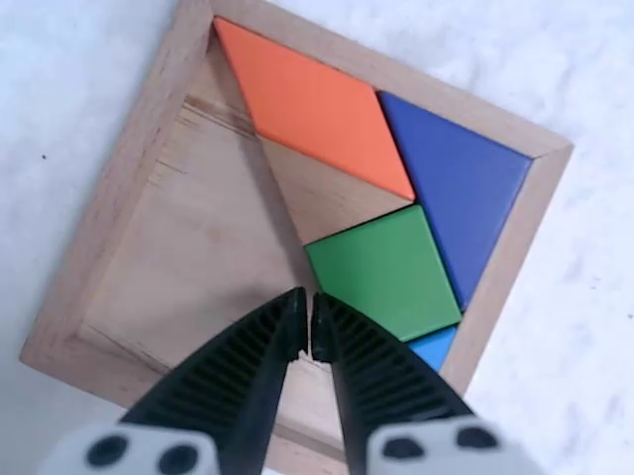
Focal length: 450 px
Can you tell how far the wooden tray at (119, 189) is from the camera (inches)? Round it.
5 inches
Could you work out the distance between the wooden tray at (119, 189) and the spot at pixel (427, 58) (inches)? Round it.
4 inches
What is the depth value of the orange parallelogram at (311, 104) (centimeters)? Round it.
13 centimeters
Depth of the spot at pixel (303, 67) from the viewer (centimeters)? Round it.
13 centimeters
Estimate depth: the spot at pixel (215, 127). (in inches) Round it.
5 inches
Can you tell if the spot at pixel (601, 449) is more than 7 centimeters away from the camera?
yes
